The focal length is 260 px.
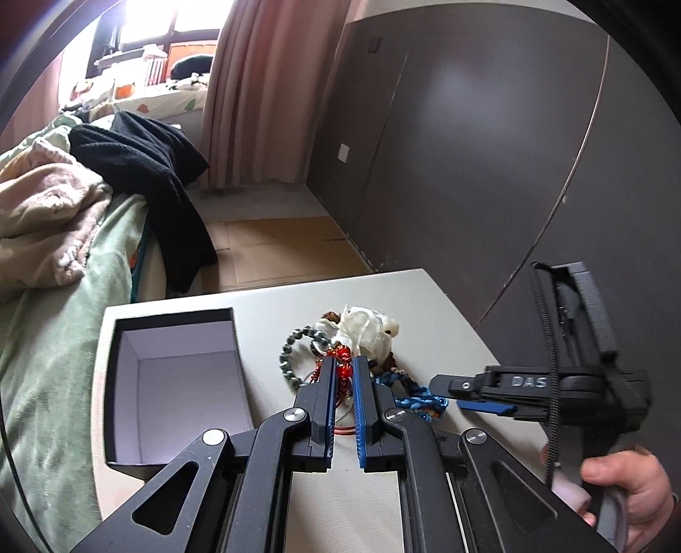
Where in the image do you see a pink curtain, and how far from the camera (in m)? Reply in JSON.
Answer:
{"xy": [264, 94], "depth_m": 1.056}

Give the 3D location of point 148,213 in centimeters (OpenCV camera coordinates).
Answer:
(-46.3, -19.6, 47.8)

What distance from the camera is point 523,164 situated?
47.2cm

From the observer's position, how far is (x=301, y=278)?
3.257ft

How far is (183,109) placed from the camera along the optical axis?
3.212 feet

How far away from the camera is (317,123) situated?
1.354 meters

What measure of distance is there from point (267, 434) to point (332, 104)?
5.290ft

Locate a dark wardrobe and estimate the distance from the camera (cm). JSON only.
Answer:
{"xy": [490, 149], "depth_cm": 54.4}

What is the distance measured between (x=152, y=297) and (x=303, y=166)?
1342mm

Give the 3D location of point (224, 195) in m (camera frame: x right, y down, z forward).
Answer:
(-0.699, -0.598, 1.368)

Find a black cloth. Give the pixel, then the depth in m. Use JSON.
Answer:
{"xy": [149, 170], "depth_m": 0.432}

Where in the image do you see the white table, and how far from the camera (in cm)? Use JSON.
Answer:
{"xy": [426, 306], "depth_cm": 33.4}

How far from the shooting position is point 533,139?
424mm

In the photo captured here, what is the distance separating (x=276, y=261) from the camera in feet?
3.396

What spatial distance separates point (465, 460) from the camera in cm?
5.8

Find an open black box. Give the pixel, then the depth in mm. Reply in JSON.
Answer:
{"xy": [179, 383], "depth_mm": 186}

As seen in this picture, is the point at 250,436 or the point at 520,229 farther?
the point at 520,229

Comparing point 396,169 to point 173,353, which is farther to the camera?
point 396,169

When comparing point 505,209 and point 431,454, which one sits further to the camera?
point 505,209

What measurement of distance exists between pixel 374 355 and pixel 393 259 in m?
0.818

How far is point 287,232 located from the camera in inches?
47.45

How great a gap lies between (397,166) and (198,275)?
851 mm

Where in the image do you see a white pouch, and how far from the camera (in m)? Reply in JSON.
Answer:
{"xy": [366, 328], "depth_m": 0.221}
